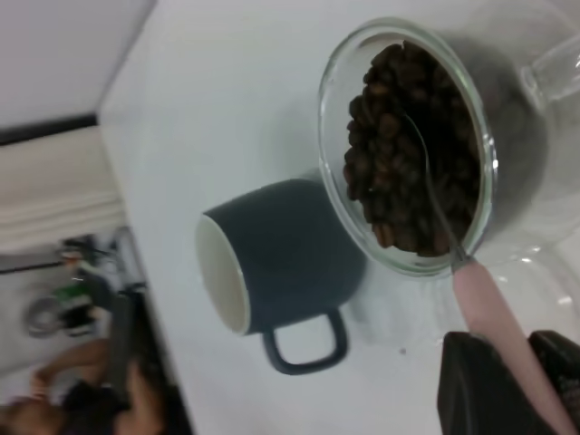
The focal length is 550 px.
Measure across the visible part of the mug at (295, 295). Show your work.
True span ~ 12.5 cm
Opposite edges: (250, 193), (328, 368)
Apparent span = sqrt((328 - 250)**2 + (368 - 193)**2) = 192 px
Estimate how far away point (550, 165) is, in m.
0.205
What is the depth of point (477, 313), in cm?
13.3
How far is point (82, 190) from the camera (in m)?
0.920
